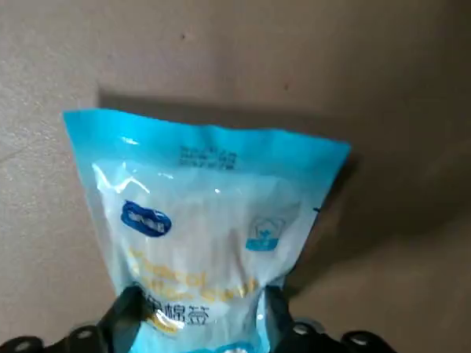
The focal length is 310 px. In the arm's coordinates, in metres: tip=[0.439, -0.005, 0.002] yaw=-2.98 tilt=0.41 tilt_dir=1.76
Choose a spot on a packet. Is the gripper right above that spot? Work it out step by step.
Packet: at (203, 211)
Where the gripper would land: (204, 295)
Error right in the image: about 0.003 m
Error up in the image: about 0.065 m
Image right, in the arm's axes = (cos(yaw), sin(yaw)) = (cos(-2.98), sin(-2.98)) = (-0.987, -0.161)
Image up, in the arm's axes = (-sin(yaw), cos(yaw)) = (0.161, -0.987)
Move = error right * image right + error up * image up = 0.003 * (-0.987, -0.161) + 0.065 * (0.161, -0.987) = (0.008, -0.065) m
Target = tip + move = (0.439, -0.005) + (0.008, -0.065) = (0.447, -0.070) m
Distance to move = sqrt(0.008^2 + (-0.065)^2) = 0.065 m
Lined up (within 0.02 m)? 0.065 >= 0.02, so no
